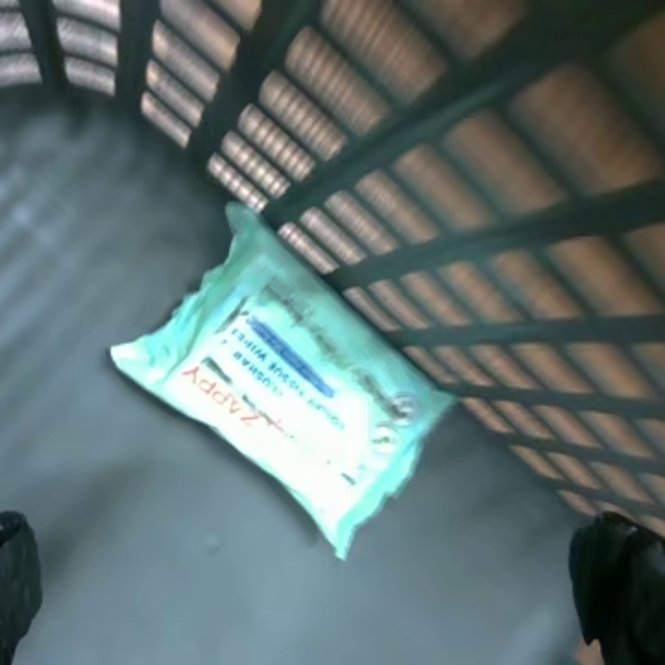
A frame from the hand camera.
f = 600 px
Input: depth of the pale teal packet
A rough figure will do. Don't use digits.
Output: two hundred twenty-five millimetres
Input: Looking at the gripper, is the pale teal packet off to its left or its right?
Output: left
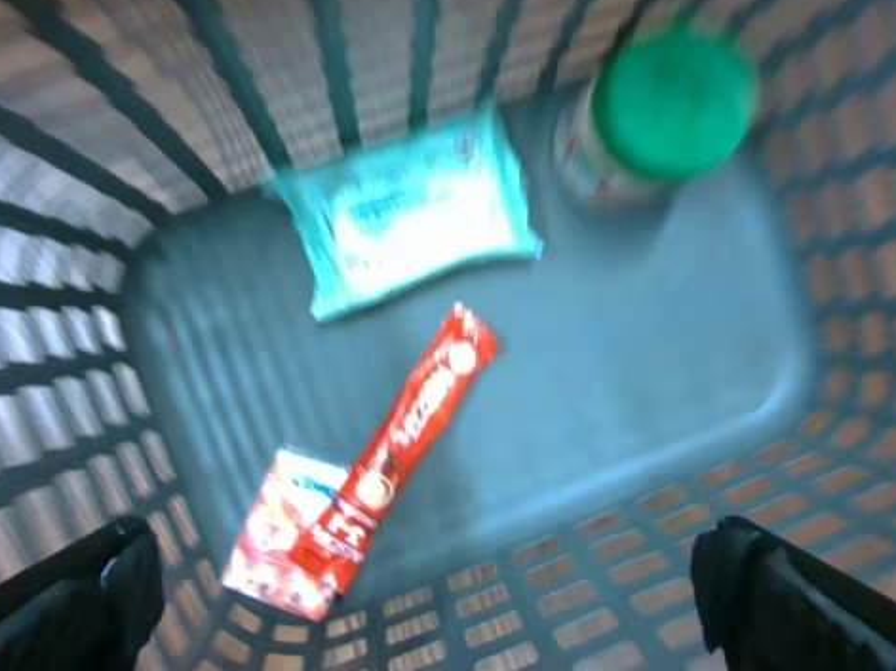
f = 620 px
Input: depth of the red stick sachet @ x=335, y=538
A rough figure will do. Don't use digits.
Output: three hundred seven millimetres
Input: Looking at the gripper, is the red stick sachet off to its left or its right?
Output: left
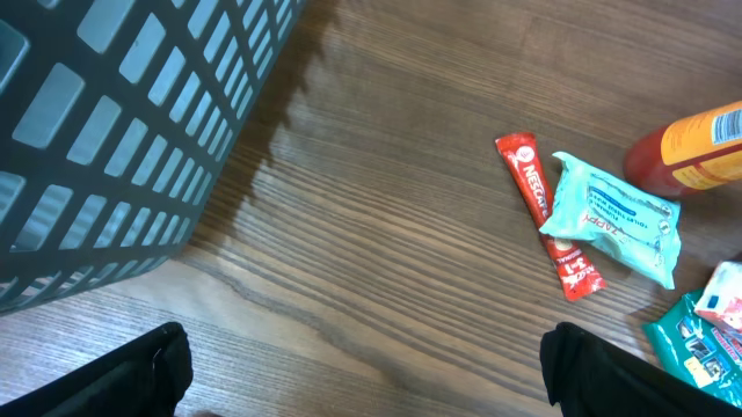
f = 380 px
Input: depth of the teal packet @ x=606, y=213
A rough figure will do. Don't use digits.
Output: three hundred three millimetres
Input: Looking at the gripper, is the bottle off to its left or its right?
Output: right
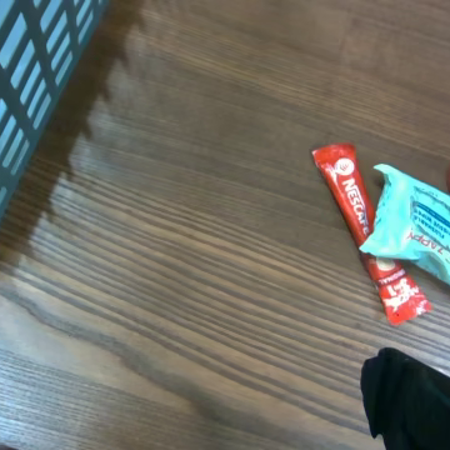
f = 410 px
Input: depth of the teal packet @ x=433, y=231
A rough figure will do. Don't use digits.
Output: three hundred three millimetres
Input: Looking at the gripper, is the teal packet @ x=433, y=231 off to its left or its right?
Output: right
